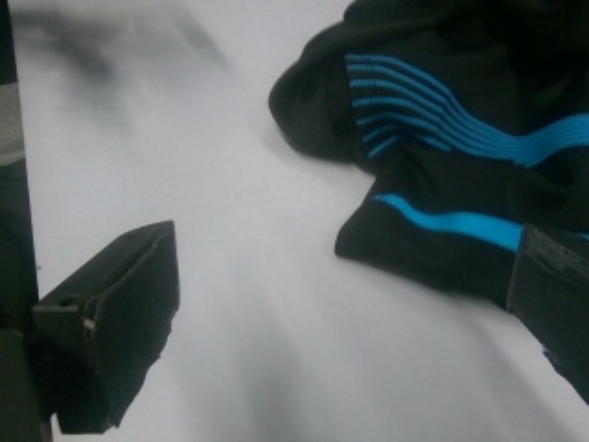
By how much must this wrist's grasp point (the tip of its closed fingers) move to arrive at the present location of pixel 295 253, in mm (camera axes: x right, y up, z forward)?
(-11, -10, 91)

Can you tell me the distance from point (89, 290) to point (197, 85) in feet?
0.90

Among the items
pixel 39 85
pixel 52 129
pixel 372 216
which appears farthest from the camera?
pixel 39 85

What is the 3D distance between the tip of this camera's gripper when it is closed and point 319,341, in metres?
0.07

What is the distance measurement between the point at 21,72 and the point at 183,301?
27.6 centimetres

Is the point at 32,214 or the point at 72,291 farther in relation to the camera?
the point at 32,214

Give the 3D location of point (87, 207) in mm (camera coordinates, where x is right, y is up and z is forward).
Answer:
(-117, 8, 227)

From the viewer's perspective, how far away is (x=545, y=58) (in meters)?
0.22

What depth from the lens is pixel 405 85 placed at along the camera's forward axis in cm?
21.2

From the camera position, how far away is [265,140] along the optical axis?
10.38 inches

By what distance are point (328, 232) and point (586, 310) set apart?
0.15m

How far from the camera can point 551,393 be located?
155 mm

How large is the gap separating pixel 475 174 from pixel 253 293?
0.391 ft

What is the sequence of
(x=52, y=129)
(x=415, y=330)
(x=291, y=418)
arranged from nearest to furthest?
(x=291, y=418), (x=415, y=330), (x=52, y=129)

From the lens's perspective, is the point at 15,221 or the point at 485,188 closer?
the point at 485,188

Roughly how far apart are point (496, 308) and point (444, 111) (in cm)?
10.6

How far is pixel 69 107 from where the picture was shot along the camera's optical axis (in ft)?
0.96

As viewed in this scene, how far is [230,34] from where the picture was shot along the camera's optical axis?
0.37 metres

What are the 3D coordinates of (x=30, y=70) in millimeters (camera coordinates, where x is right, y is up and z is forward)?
(-218, 124, 332)

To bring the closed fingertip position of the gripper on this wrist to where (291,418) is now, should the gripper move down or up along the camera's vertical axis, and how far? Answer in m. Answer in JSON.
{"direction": "down", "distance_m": 0.069}

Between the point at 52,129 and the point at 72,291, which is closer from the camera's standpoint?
the point at 72,291

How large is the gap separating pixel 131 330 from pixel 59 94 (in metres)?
0.30

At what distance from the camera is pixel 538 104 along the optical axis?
0.22m

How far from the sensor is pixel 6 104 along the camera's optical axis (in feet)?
4.34

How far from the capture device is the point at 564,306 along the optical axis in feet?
0.25

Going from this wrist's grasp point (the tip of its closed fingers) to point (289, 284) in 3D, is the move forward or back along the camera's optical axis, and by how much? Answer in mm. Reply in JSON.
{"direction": "forward", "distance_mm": 79}

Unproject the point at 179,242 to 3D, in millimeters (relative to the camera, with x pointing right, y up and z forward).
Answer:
(-60, -11, 209)
